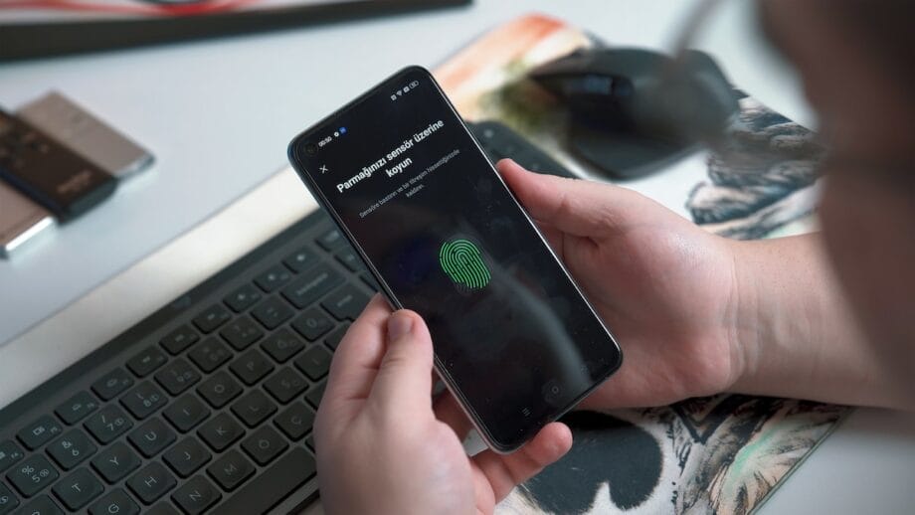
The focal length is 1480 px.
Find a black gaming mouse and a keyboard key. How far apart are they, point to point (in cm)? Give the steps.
Black gaming mouse: pixel (639, 105), depth: about 76.5 cm
Keyboard key: pixel (311, 285), depth: about 70.1 cm
Gap across the image: about 18.7 cm
Depth gap = 76.5 - 70.1 = 6.4 cm
Distance = sqrt(gap across the image^2 + depth gap^2) = sqrt(18.7^2 + 6.4^2) = 19.8 cm
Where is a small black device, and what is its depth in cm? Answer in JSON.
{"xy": [457, 255], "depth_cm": 64.9}
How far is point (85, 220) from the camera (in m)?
0.76
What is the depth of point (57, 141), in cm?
77.5
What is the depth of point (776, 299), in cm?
68.7
